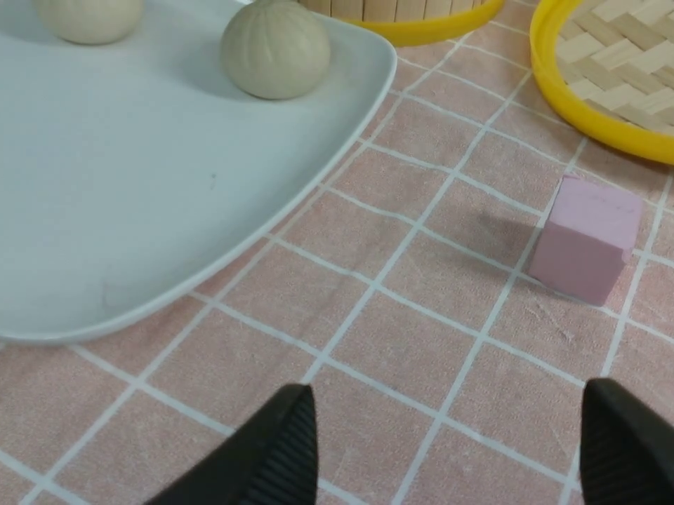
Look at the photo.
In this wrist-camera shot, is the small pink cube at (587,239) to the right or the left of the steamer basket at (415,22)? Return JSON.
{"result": "right"}
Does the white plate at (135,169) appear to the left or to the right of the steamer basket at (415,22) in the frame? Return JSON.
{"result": "left"}
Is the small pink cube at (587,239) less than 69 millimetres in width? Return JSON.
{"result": true}
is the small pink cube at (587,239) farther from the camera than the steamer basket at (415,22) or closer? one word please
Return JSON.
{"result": "closer"}
